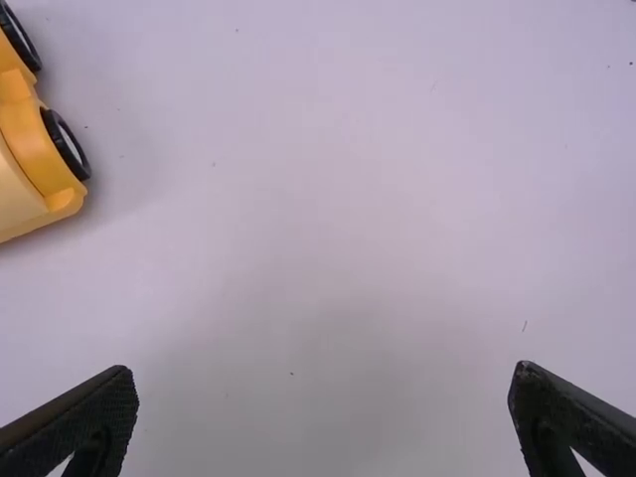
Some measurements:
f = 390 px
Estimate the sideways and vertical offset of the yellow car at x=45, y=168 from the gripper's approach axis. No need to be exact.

It's 0.09 metres to the left and 0.04 metres up in the gripper's frame.

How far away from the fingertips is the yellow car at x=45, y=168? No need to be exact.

The gap is 0.12 metres.

